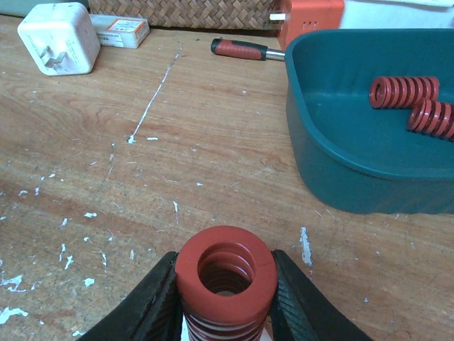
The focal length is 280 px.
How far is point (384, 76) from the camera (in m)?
0.259
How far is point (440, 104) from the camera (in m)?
0.233
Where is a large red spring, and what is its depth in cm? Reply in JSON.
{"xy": [390, 91], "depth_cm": 25.0}
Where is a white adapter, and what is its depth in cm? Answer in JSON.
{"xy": [57, 33], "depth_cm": 27.5}
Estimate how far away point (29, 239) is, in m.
0.189
